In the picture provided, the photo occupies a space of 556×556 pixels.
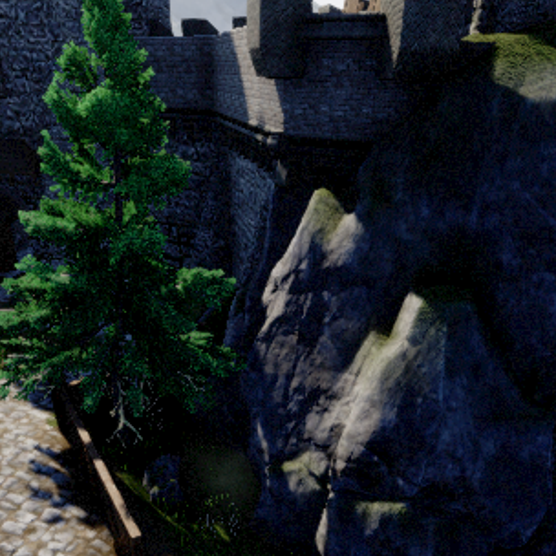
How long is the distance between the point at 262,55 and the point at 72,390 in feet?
30.1

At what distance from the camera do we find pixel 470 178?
13089 mm

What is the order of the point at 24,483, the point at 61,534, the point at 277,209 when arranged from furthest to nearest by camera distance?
the point at 277,209 > the point at 24,483 > the point at 61,534

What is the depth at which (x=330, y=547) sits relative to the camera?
11.7 metres

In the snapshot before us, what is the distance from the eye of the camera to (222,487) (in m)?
15.0

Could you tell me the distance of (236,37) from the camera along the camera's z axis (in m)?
20.1

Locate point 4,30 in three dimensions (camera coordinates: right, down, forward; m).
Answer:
(-11.15, -9.72, 26.38)

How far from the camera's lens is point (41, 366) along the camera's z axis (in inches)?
502

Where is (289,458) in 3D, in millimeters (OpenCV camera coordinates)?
(280, 4262, 13214)

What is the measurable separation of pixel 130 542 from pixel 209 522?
464 cm

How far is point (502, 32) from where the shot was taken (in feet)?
48.4

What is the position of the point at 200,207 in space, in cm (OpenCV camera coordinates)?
(-354, -294, 2779)

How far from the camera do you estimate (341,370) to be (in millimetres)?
13010

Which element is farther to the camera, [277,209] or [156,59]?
[156,59]

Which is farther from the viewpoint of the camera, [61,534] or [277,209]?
[277,209]

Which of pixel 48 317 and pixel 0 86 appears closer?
pixel 48 317

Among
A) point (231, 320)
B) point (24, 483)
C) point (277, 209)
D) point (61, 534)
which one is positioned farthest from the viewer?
point (231, 320)

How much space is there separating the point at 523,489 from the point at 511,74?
28.8ft

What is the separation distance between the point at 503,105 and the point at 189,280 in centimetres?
765

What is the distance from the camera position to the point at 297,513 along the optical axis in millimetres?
12695

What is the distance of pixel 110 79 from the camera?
12.6 m

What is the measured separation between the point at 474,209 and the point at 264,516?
8.36 metres

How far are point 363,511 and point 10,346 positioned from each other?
11728mm
